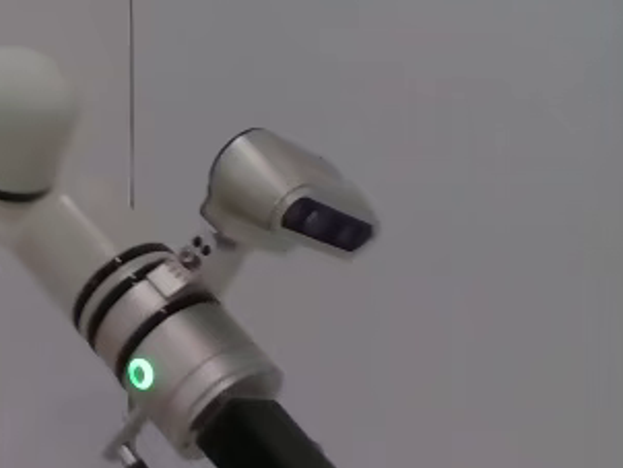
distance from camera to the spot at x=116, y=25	679 millimeters.
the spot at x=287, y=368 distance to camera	712 millimeters.
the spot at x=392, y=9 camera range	724 millimeters.
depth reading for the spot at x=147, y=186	687 millimeters.
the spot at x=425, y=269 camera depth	736 millimeters.
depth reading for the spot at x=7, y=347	667 millimeters.
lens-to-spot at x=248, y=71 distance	701 millimeters.
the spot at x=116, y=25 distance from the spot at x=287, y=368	215 millimeters.
